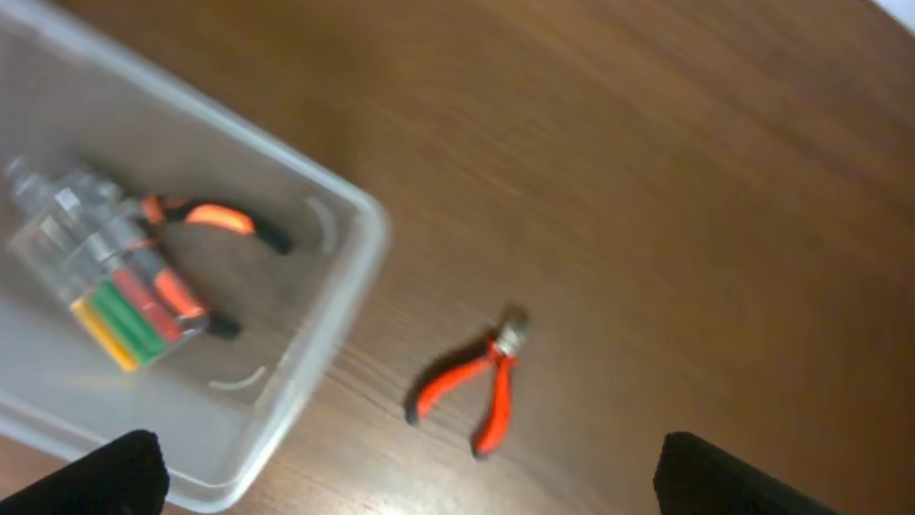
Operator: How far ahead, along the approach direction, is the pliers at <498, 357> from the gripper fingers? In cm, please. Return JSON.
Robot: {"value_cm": 23.5}
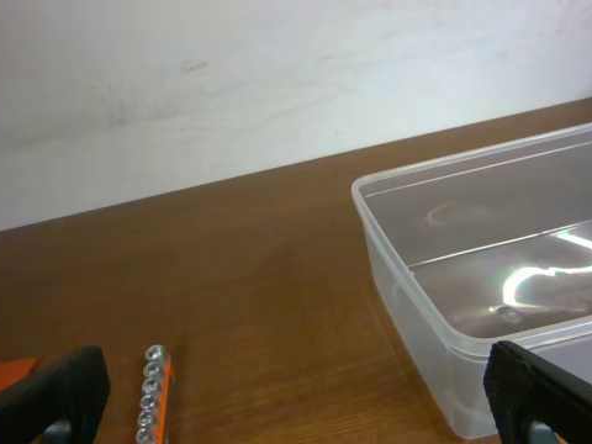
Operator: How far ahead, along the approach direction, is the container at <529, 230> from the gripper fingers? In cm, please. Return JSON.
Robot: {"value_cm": 26.2}
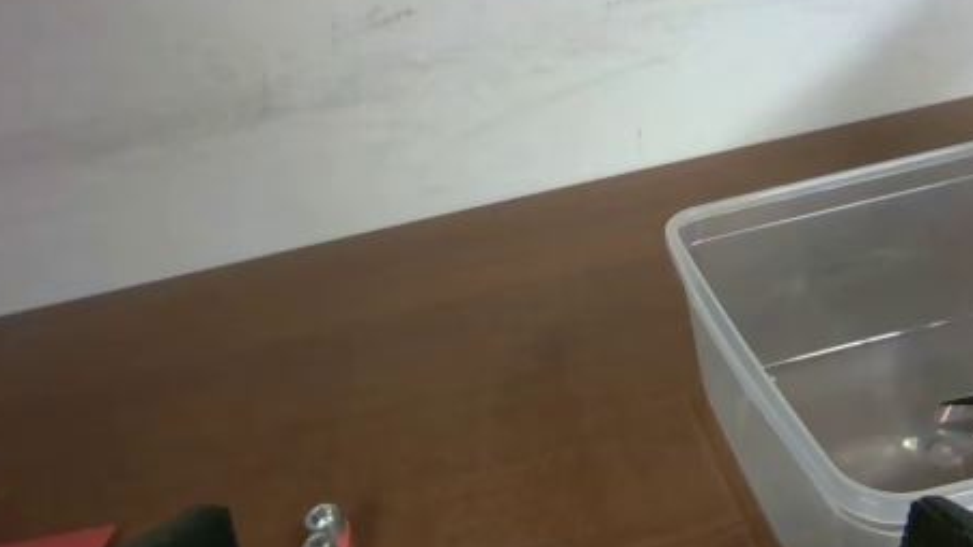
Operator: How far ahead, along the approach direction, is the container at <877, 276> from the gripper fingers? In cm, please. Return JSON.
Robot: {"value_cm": 25.1}
